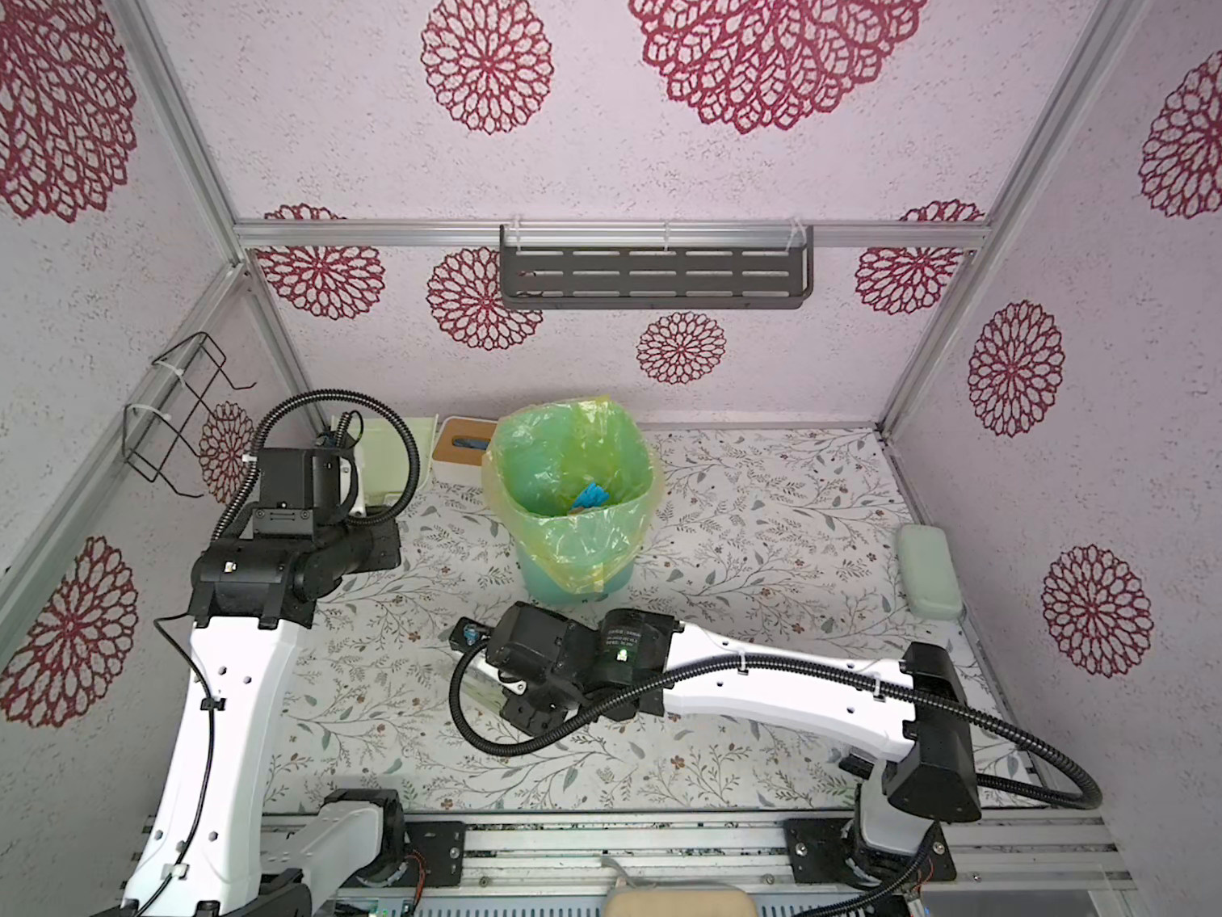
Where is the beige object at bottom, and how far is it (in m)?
(621, 900), 0.702 m
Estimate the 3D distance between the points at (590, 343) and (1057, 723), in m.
0.945
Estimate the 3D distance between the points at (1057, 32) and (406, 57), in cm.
82.6
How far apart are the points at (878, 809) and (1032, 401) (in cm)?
67.3
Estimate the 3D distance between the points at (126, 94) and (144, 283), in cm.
22.3
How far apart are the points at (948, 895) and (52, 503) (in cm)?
113.0
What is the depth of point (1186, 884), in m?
0.684
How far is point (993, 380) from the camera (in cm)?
98.3
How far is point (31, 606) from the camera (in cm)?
58.3
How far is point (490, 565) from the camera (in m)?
1.026
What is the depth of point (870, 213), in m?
0.947
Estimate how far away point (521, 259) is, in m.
0.948
